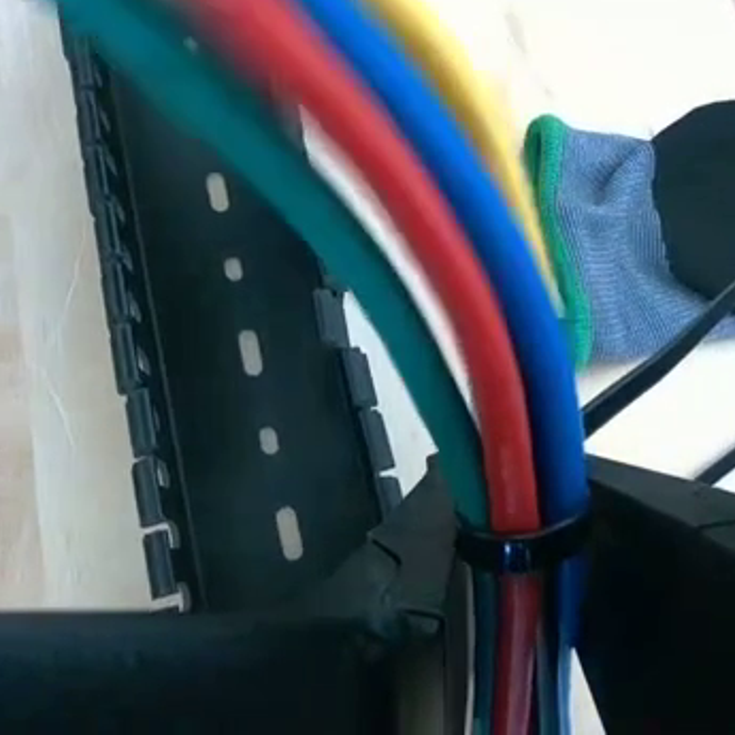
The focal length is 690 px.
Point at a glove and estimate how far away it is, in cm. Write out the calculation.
Position in the image: (631, 307)
Edge pixels: (591, 133), (644, 357)
Size in the image = √((644 − 591)² + (357 − 133)²) = 230 px
Actual size ≈ 7.2 cm
Distance from the camera = focal length × actual size / size in the image = 690 × 7.2 / 230 = 21.6 cm
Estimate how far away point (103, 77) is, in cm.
20.0
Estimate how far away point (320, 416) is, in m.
0.187
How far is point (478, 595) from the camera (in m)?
0.077
